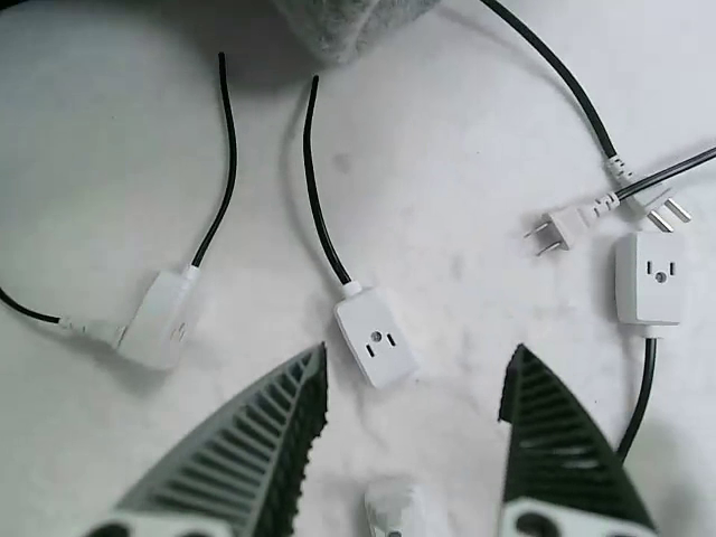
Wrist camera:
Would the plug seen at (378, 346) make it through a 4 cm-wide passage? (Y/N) Y
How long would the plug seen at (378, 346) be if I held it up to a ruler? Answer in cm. approximately 5.6 cm
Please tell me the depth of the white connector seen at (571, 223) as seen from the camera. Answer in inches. approximately 10.6 in
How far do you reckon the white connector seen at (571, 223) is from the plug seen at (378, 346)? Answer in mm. approximately 122 mm
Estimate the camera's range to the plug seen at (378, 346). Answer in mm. approximately 258 mm
